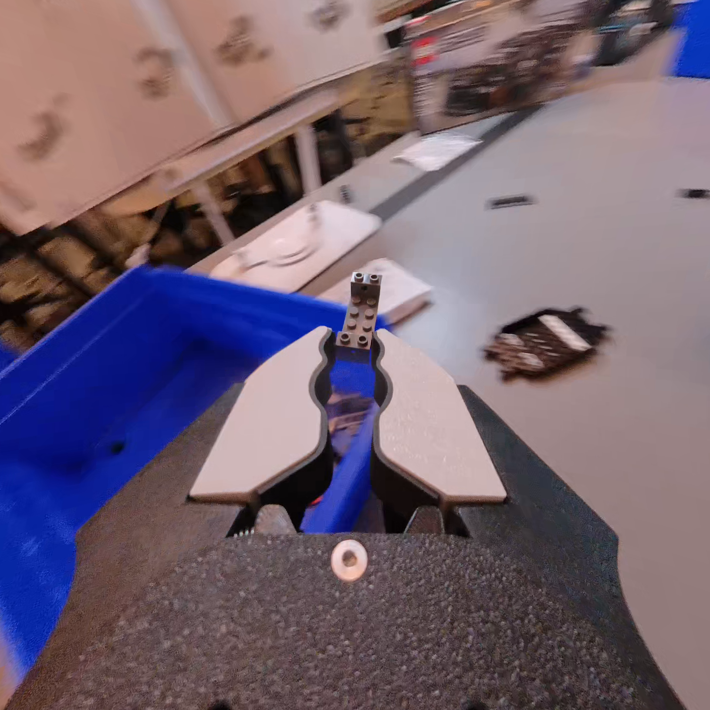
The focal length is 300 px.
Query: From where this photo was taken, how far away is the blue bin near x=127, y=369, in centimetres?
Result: 31.4 centimetres
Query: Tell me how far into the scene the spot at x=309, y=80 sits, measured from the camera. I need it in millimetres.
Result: 275 millimetres
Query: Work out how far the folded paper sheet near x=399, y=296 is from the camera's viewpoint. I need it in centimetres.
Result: 31.7 centimetres
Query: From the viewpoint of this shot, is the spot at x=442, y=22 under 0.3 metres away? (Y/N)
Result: N
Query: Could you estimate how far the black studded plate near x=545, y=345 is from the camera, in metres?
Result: 0.253 metres
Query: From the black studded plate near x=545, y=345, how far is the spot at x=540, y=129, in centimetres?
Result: 43.7 centimetres
